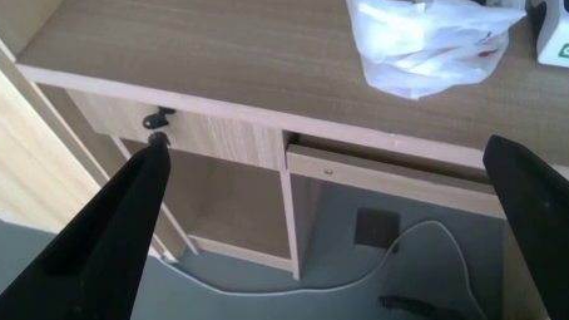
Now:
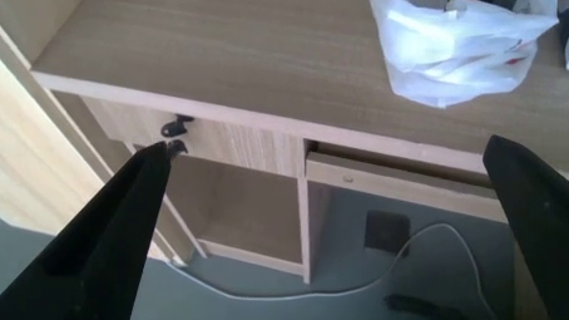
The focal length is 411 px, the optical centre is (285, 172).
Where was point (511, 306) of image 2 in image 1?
[500, 302]
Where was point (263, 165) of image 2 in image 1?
[245, 157]
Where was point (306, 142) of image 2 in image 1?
[285, 134]
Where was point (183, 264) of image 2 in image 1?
[174, 260]
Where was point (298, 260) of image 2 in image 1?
[287, 255]
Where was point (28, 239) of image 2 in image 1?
[20, 235]
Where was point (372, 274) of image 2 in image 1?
[362, 270]
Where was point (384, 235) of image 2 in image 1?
[374, 232]
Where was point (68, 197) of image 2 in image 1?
[57, 191]
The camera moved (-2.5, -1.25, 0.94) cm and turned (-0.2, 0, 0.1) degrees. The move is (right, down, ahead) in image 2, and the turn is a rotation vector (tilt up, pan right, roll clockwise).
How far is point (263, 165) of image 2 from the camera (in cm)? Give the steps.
Match in image 1: (245, 157)
Lens distortion: small
Without the rotation = (245, 157) rotated by (0.2, 0, -0.1) degrees = (245, 156)
Shift in x = 245 − 263 = -18 px
Pixels from centre = 245 − 285 = -40 px
Depth = (focal length × move right − pixels from centre × move ahead) / shift = (411 × (-2.5) − (-40) × 0.94) / (-18) = (-1027.5 − (-37.6)) / (-18) = -989.9 / (-18) = 55.0 cm
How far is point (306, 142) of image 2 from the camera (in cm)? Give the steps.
Match in image 1: (285, 134)
Lens distortion: small
Without the rotation = (285, 134) rotated by (0.2, 0, -0.1) degrees = (285, 133)
Shift in x = 285 − 306 = -21 px
Pixels from centre = 285 − 285 = 0 px
Depth = (focal length × move right − pixels from centre × move ahead) / shift = (411 × (-2.5) − 0 × 0.94) / (-21) = (-1027.5 − 0) / (-21) = -1027.5 / (-21) = 48.9 cm
